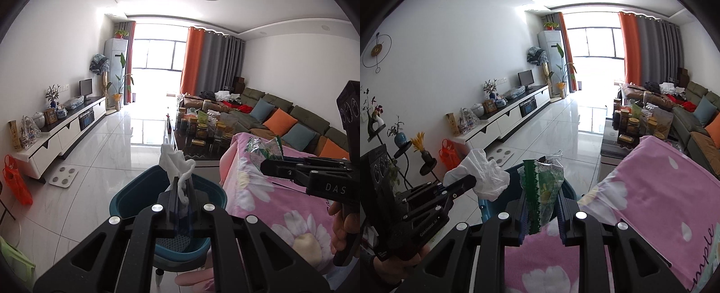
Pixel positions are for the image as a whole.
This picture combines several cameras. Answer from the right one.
Query: If you measured straight from the green wrapper seen at (540, 180) to point (576, 61) with a ruler, what would you get?
(A) 4.51 meters
(B) 9.16 meters
Result: (A) 4.51 meters
Query: Tell me how far into the scene the green wrapper seen at (540, 180) sits, measured from the camera.
(A) 0.11 meters
(B) 0.22 meters
Result: (A) 0.11 meters
Query: How far away from the viewer does point (591, 55) sit?
(A) 1.47 meters
(B) 3.19 meters
(C) 0.68 meters
Result: (B) 3.19 meters
Query: Which one is closer to the lens, point (489, 100) or point (505, 229), in this image?
(A) point (505, 229)
(B) point (489, 100)
Result: (A) point (505, 229)
Query: What's the camera depth reading for point (516, 148)?
(A) 1.69 meters
(B) 2.48 meters
(C) 3.64 meters
(D) 5.36 meters
Result: (A) 1.69 meters
